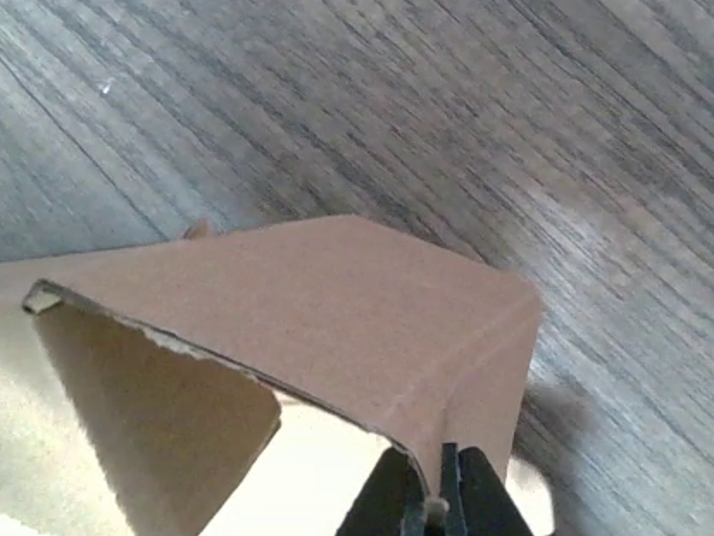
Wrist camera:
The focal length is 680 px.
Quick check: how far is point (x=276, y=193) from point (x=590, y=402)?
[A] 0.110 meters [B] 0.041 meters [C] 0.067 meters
A
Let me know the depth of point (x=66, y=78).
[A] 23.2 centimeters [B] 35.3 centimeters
A
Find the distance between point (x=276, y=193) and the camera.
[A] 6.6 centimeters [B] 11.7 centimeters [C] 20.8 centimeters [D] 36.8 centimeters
C
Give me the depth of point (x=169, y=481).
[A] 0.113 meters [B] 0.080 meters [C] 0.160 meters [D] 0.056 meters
A
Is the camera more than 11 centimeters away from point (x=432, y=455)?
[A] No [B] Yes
A
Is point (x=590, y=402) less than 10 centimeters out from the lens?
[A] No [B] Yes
A
